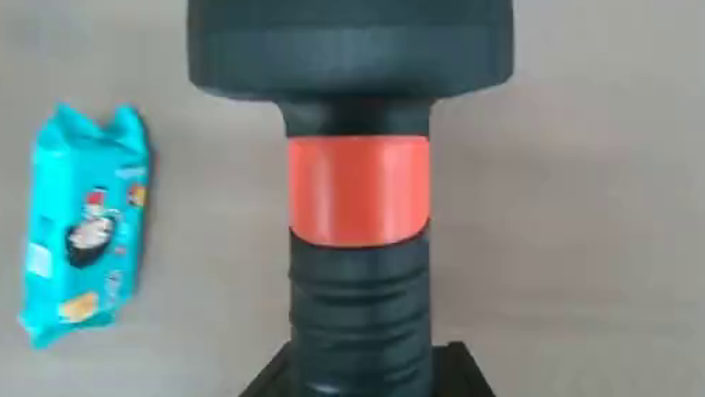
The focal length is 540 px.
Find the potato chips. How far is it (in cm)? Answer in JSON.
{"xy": [80, 220], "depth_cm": 27.6}
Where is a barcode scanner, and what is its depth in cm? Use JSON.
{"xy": [355, 201], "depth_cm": 9.2}
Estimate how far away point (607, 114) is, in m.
0.327
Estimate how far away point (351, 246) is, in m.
0.094
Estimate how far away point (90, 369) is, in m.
0.342
